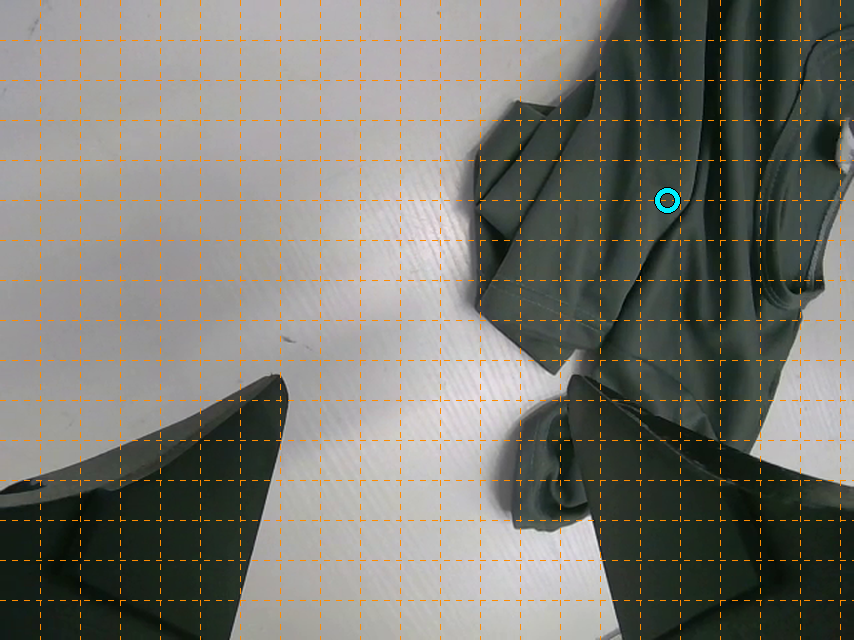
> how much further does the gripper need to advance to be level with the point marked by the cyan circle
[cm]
roughly 13 cm
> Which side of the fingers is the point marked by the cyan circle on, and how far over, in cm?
right 12 cm
